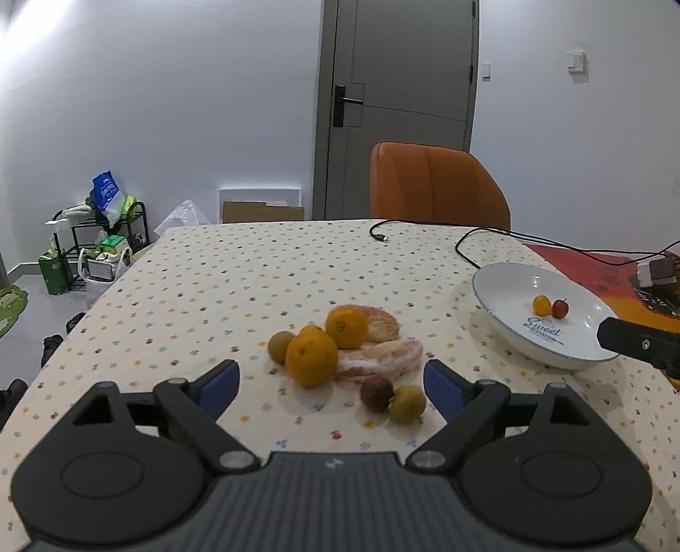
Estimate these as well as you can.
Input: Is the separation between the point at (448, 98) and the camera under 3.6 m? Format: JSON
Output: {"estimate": true}
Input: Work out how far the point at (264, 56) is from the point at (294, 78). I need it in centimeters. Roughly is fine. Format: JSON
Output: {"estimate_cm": 22}
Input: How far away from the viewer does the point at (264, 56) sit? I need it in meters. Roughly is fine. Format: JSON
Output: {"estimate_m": 1.41}
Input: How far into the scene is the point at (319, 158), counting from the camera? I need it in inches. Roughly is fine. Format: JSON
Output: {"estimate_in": 67}
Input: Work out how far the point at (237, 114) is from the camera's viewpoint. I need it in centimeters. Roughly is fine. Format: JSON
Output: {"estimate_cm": 154}
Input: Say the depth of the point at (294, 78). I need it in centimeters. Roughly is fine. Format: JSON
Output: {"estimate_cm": 149}
